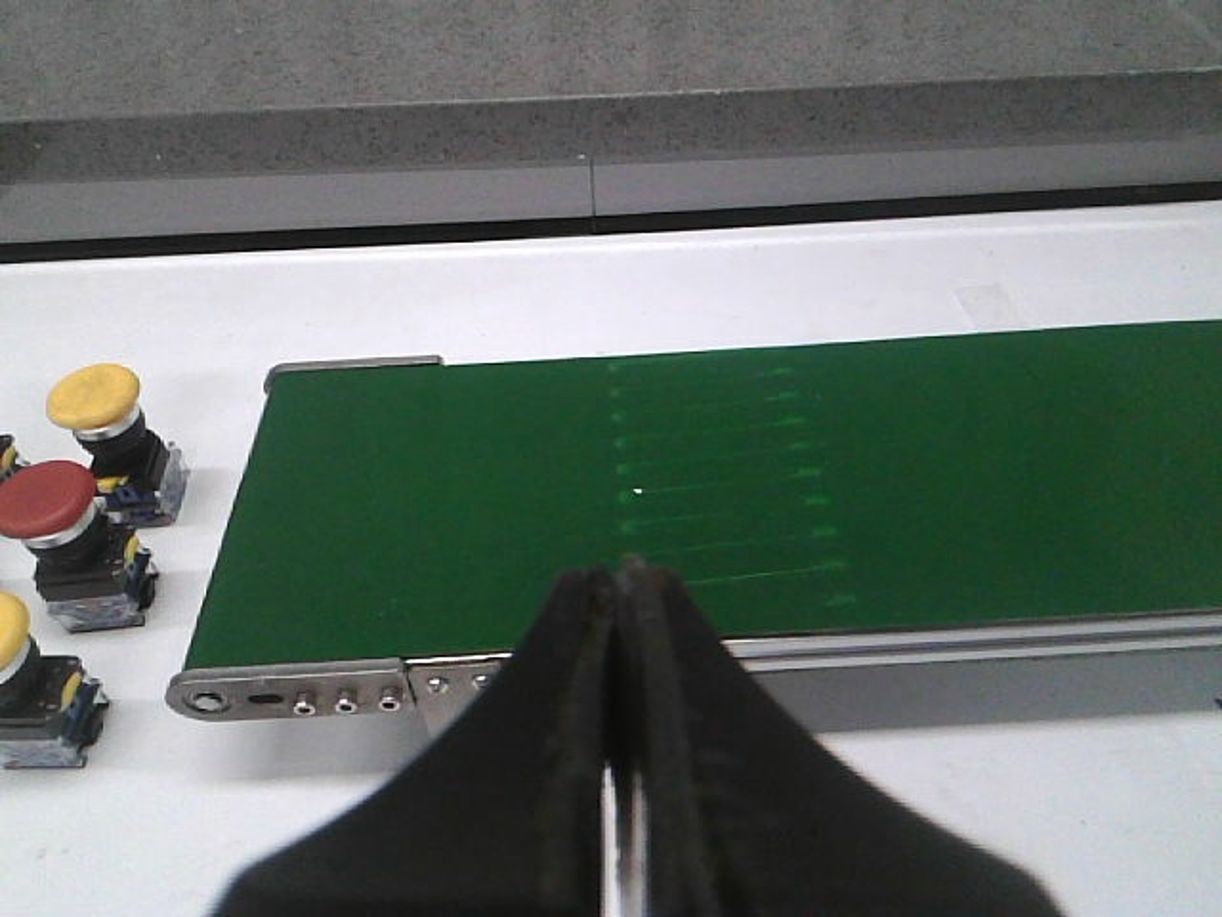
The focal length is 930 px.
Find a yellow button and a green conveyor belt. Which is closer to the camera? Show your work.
Yellow button: pixel (96, 396), depth ≈ 40.7 cm
Green conveyor belt: pixel (978, 478), depth ≈ 36.7 cm
Comparison: 36.7 < 40.7
Closer to the camera: green conveyor belt
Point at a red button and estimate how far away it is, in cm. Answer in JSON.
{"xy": [48, 495], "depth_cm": 36.8}
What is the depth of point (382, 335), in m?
0.55
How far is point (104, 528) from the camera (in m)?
0.39
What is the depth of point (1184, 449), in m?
0.37
